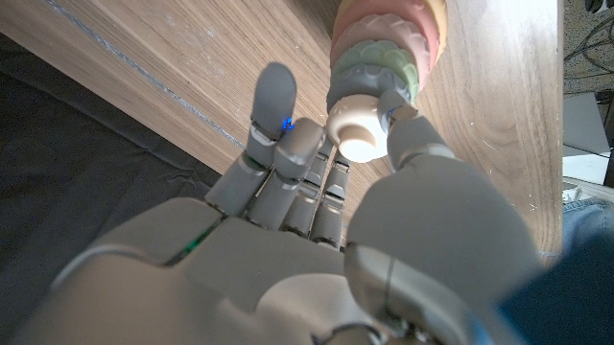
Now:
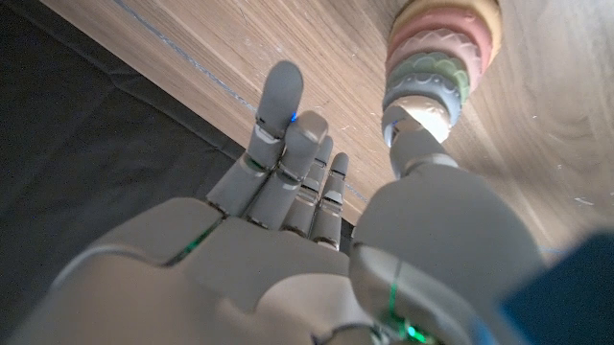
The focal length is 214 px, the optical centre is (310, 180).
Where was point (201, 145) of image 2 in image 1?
[125, 146]
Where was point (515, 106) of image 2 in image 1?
[456, 112]
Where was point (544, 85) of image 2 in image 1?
[481, 92]
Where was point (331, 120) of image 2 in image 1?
hidden
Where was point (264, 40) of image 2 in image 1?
[191, 20]
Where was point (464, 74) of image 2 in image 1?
[414, 69]
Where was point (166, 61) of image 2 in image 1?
[64, 38]
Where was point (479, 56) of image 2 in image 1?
[427, 50]
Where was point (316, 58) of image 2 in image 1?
[255, 48]
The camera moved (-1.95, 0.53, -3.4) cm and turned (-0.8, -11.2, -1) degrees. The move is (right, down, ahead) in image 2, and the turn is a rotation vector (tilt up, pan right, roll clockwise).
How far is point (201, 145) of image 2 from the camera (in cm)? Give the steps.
In image 1: (125, 146)
Lens distortion: small
Without the rotation = (125, 146) rotated by (0.8, 11.2, 1) degrees = (188, 145)
Parallax in x = 188 − 201 = -13 px
Pixels from centre = 188 − 310 = -122 px
Depth = (focal length × move right − pixels from centre × move ahead) ÷ parallax = (214 × (-1.95) − (-122) × (-3.4)) ÷ (-13) = (-417.3 − 414.8) ÷ (-13) = -832.1 ÷ (-13) = 64.0 cm
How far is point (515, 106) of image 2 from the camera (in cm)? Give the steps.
In image 1: (456, 112)
Lens distortion: small
Without the rotation = (456, 112) rotated by (0.8, 11.2, 1) degrees = (530, 100)
Parallax in x = 530 − 515 = 15 px
Pixels from centre = 530 − 310 = 220 px
Depth = (focal length × move right − pixels from centre × move ahead) ÷ parallax = (214 × (-1.95) − 220 × (-3.4)) ÷ 15 = (-417.3 − (-748)) ÷ 15 = 330.7 ÷ 15 = 22.0 cm
